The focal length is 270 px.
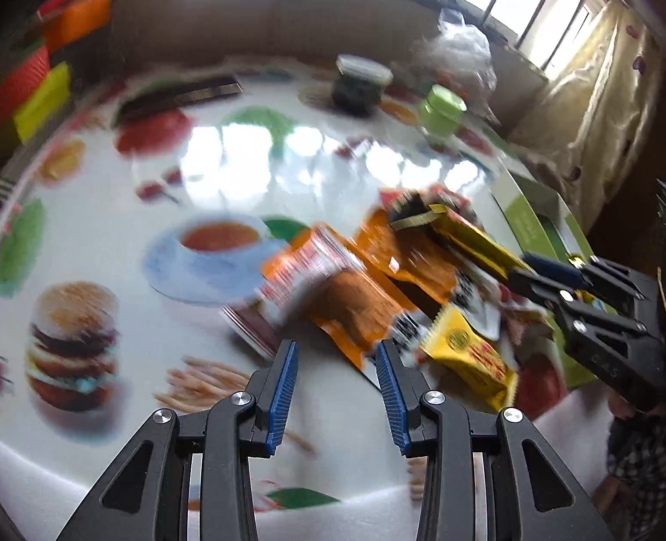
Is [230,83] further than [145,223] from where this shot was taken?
Yes

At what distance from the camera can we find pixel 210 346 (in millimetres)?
125

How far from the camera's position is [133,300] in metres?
0.12

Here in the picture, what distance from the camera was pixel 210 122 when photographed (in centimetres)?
22.2

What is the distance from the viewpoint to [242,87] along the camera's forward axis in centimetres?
28.1

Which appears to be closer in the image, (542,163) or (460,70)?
(460,70)

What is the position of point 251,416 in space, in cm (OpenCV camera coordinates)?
(-2.5, 4.5, 7.2)

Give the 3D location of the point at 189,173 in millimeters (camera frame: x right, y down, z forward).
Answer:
(-114, -78, 181)

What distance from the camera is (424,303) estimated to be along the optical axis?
0.537 ft

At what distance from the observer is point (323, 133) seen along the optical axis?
24.7cm

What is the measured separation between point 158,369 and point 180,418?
60mm

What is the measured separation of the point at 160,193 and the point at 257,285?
11.1 cm

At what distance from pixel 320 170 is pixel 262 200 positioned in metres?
0.06

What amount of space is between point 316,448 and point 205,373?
0.223 ft

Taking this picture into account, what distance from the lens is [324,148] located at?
23.2cm

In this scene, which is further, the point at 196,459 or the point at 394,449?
the point at 394,449

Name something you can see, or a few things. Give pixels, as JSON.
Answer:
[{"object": "curtain", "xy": [597, 118]}]

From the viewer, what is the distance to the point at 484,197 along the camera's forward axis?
265 millimetres
